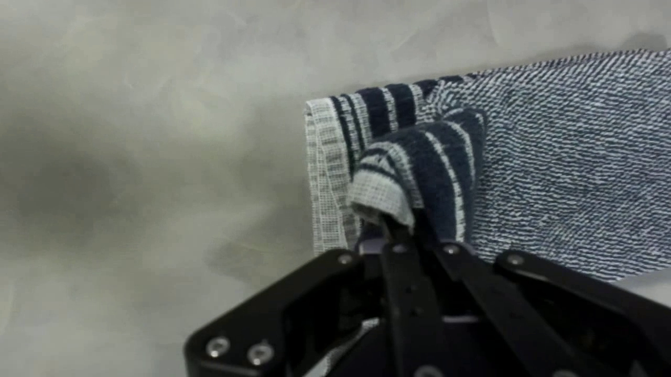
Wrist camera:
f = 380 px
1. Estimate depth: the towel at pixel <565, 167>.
23.6 centimetres.
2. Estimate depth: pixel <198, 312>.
21.5 centimetres.
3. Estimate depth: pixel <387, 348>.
8.6 centimetres.
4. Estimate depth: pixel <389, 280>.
10.3 centimetres.
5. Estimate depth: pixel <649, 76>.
24.4 centimetres.
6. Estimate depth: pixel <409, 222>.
15.2 centimetres.
